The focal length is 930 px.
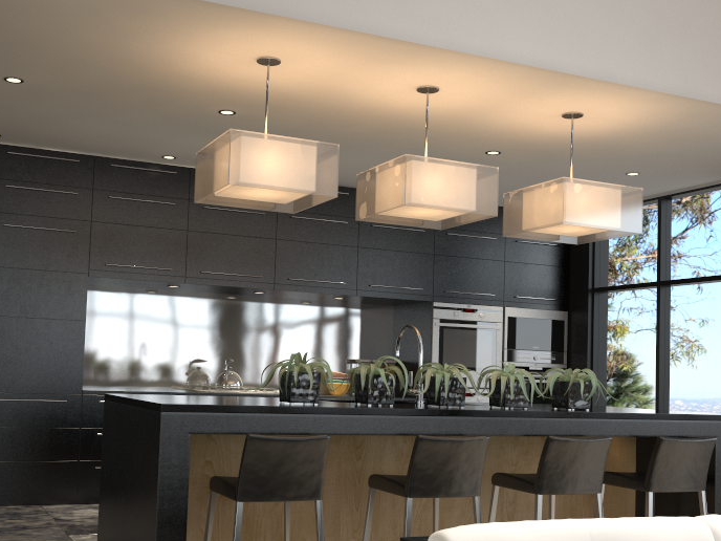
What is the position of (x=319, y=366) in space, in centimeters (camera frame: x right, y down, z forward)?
(-19, 45, 432)

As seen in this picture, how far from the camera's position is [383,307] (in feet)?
27.5

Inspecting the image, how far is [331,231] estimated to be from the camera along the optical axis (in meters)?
7.47

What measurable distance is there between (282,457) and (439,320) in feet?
13.9

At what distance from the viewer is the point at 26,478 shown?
6.26 meters

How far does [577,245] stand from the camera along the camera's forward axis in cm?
845

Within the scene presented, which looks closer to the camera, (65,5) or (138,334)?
(65,5)

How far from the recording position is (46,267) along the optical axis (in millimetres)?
6445

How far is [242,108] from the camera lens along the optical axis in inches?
213

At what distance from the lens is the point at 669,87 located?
16.4 ft

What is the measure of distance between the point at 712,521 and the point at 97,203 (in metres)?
4.93

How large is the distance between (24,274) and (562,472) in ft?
13.0

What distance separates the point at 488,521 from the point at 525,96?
2.25 metres

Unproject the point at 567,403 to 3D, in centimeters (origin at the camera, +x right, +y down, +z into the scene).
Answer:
(107, 69, 482)

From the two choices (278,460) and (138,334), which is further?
(138,334)

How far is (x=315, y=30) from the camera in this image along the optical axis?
4185mm

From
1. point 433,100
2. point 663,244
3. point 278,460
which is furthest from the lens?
point 663,244

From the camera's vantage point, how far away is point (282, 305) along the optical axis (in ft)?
26.1

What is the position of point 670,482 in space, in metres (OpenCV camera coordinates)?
(1.55, 1.07, 4.67)

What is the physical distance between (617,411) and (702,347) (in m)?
2.66

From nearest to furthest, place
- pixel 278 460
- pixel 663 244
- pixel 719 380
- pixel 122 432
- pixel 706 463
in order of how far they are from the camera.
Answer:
1. pixel 278 460
2. pixel 122 432
3. pixel 706 463
4. pixel 719 380
5. pixel 663 244

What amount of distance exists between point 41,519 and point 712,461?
13.1 feet
